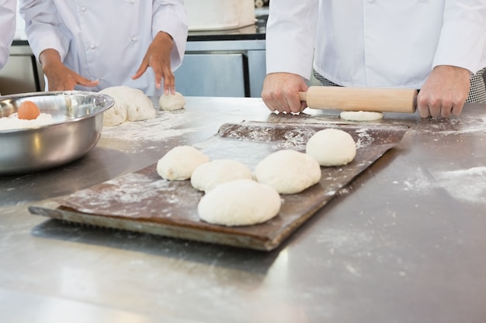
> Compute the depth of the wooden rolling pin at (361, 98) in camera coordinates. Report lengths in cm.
Roughly 177 centimetres.
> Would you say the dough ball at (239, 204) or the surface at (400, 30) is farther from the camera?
The surface at (400, 30).
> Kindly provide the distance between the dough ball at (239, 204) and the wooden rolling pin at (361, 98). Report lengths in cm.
Roughly 62 centimetres.
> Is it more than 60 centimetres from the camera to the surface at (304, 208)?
Yes.
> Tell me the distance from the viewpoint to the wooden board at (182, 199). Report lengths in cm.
Roughly 135 centimetres.
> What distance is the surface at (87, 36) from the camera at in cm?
Roughly 221 centimetres.
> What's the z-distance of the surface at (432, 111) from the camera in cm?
Roughly 173 centimetres.
